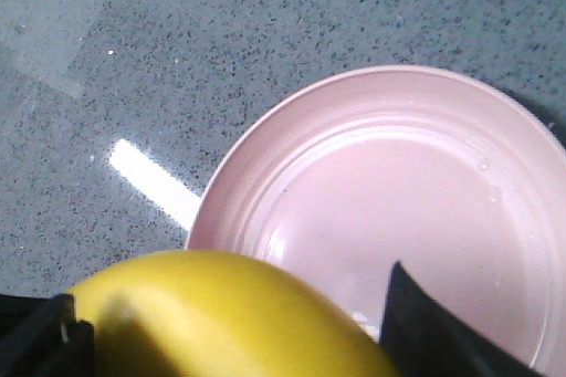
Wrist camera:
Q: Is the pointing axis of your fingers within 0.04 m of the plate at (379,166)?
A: No.
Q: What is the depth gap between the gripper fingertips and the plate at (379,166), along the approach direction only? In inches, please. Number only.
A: 6.4
